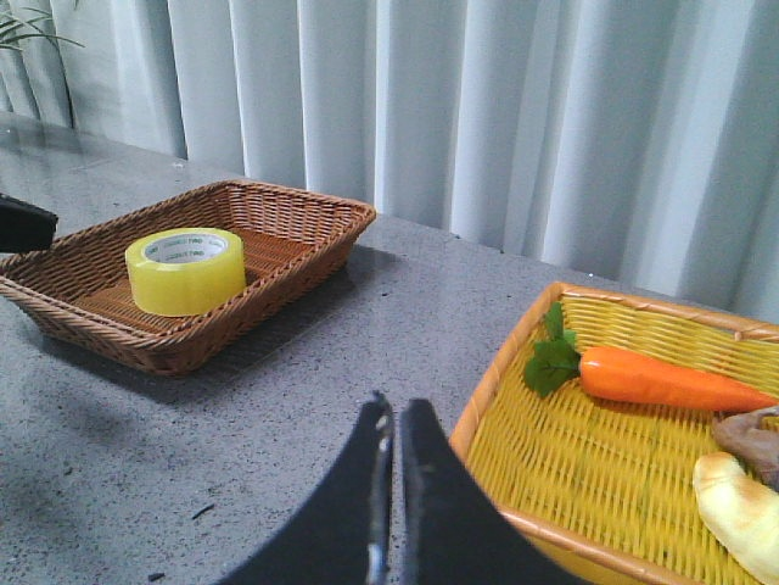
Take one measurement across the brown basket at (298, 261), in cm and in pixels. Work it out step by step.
Real span ≈ 34.1 cm
Opposite edges: (48, 332), (375, 214)
Apparent span = √((375 − 48)² + (332 − 214)²) = 348 px
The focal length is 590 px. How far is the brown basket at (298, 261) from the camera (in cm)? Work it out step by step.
Distance from the camera = focal length × real span / apparent span = 590 × 34.1 / 348 = 57.8 cm
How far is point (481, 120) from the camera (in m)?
0.733
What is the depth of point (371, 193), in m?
0.899
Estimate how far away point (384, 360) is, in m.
0.538
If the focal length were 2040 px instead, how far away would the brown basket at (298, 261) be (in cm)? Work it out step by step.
Distance from the camera = focal length × real span / apparent span = 2040 × 34.1 / 348 = 199.9 cm
